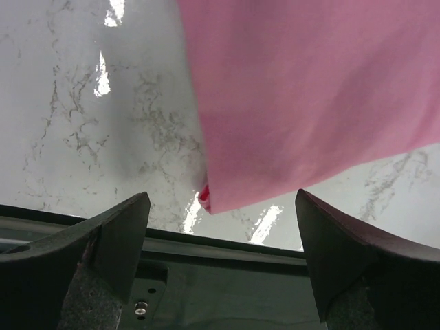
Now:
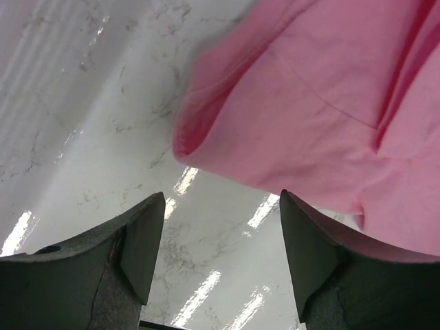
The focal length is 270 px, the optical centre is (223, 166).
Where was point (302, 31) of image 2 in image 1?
out of view
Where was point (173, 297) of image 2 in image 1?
[182, 195]
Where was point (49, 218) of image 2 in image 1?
out of view
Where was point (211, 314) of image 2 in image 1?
[241, 216]
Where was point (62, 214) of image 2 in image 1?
out of view
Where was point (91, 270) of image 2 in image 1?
on the gripper
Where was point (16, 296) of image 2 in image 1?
on the gripper
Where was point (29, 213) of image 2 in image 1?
out of view
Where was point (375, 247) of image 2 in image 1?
on the gripper
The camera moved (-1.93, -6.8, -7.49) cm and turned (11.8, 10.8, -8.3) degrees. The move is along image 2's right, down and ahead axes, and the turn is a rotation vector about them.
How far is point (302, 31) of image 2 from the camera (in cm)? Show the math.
In image 1: out of view, so can't triangulate
Depth by eye ≈ 16.9 cm
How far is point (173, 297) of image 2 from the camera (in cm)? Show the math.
In image 1: (182, 195)
Lens distortion: small
With the camera's turn undone = (182, 195) rotated by (-11.8, -10.8, 8.3) degrees = (116, 245)
Disparity in x = 116 - 173 = -57 px
Pixels from centre = 116 - 223 = -107 px
Depth = (focal length × move right - pixels from centre × move ahead) / disparity = (270 × (-1.93) - (-107) × (-7.49)) / (-57) = (-521.1 - 801.43) / (-57) = -1322.53 / (-57) = 23.2 cm
